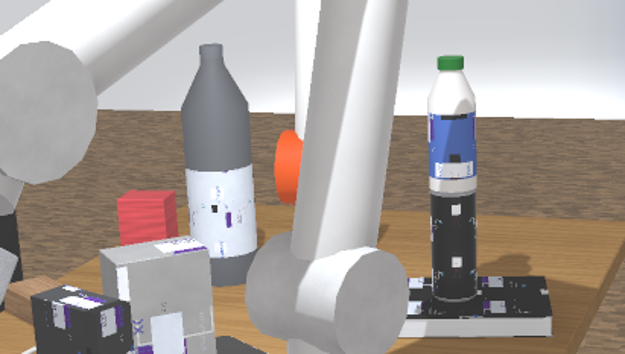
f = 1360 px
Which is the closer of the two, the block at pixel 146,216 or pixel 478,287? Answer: pixel 478,287
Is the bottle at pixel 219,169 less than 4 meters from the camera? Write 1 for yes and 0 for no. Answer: 1
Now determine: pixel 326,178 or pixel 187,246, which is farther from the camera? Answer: pixel 187,246
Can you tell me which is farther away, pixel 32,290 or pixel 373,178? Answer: pixel 32,290
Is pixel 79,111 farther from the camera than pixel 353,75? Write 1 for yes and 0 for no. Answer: 0
